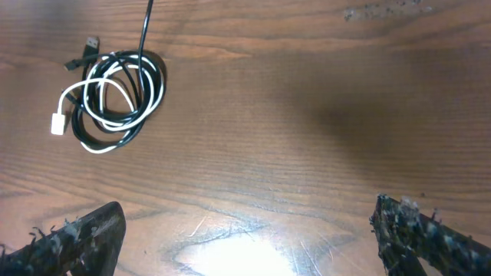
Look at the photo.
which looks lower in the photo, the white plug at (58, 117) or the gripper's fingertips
the gripper's fingertips

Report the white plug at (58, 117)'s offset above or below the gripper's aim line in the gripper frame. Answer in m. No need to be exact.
0.04 meters down

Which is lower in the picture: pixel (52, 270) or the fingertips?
pixel (52, 270)

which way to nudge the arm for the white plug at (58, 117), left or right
left

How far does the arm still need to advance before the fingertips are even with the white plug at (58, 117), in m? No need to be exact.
roughly 0.23 meters

